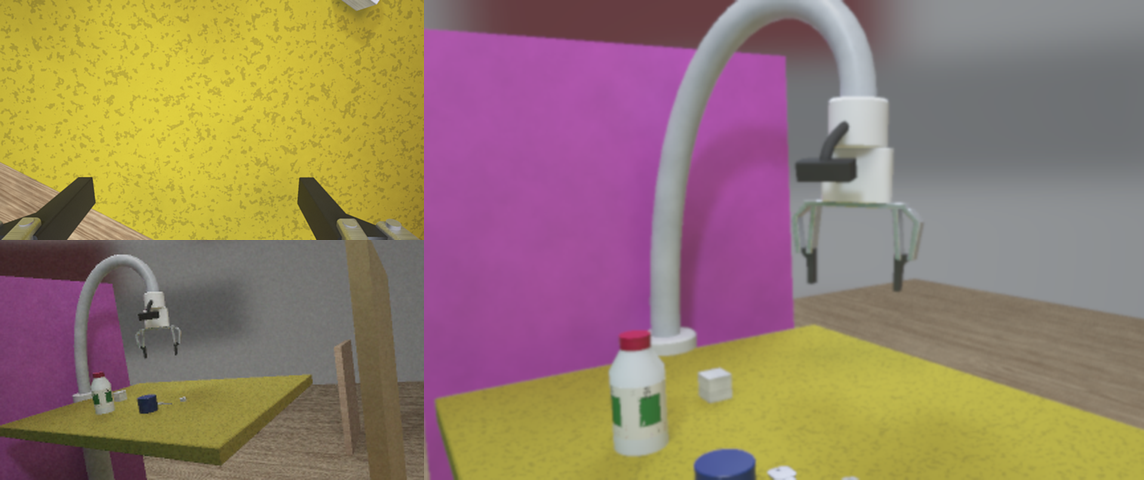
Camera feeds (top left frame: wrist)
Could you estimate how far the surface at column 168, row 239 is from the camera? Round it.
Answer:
about 0.27 m
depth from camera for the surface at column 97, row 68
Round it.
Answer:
about 0.24 m
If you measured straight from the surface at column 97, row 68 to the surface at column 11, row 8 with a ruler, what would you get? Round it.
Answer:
about 0.08 m
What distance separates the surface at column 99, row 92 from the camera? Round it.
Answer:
about 0.24 m
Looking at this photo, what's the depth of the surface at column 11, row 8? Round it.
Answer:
about 0.23 m
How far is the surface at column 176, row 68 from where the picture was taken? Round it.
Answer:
about 0.24 m
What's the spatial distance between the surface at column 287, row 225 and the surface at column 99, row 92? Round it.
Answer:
about 0.22 m
